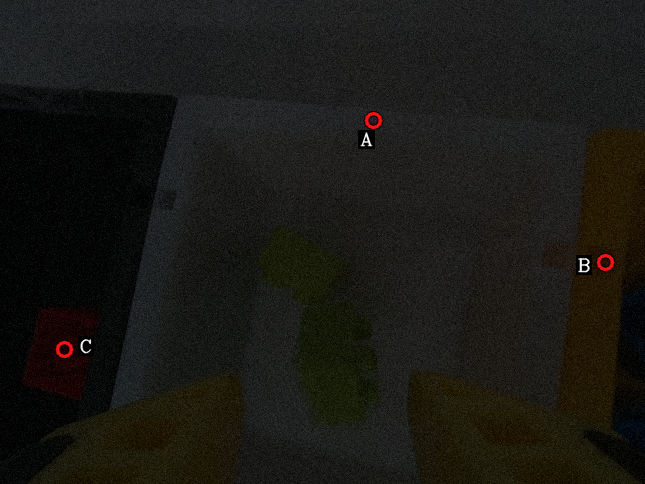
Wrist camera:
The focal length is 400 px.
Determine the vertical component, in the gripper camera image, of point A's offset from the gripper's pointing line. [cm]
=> 5.4 cm up
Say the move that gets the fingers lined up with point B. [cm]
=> 6.8 cm right and 2.6 cm up
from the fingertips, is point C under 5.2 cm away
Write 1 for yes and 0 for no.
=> 0
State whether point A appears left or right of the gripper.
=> right
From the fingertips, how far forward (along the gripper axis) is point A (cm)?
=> 5.1 cm
